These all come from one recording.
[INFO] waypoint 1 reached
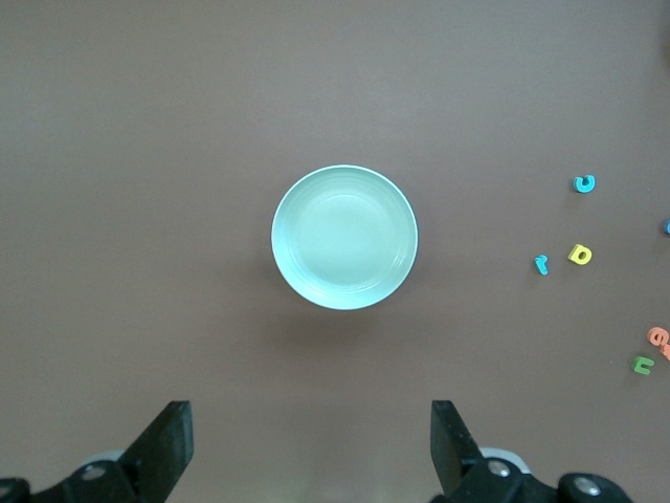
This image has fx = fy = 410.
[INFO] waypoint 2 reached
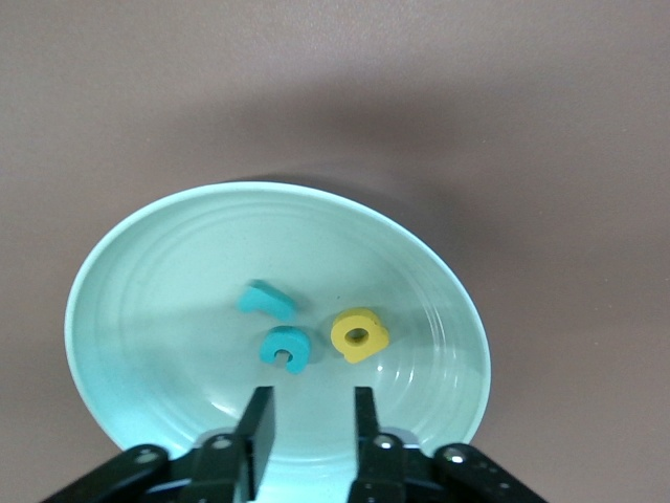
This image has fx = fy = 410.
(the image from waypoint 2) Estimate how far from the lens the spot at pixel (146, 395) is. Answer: about 216 millimetres
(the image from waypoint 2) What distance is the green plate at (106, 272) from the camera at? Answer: about 177 millimetres
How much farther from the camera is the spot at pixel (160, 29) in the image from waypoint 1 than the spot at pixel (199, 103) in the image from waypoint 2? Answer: 365 millimetres
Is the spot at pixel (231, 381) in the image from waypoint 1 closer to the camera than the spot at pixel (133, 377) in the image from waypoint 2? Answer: no
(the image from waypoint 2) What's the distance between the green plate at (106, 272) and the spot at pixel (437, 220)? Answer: about 148 millimetres
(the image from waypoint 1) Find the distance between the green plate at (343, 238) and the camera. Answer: about 569 millimetres
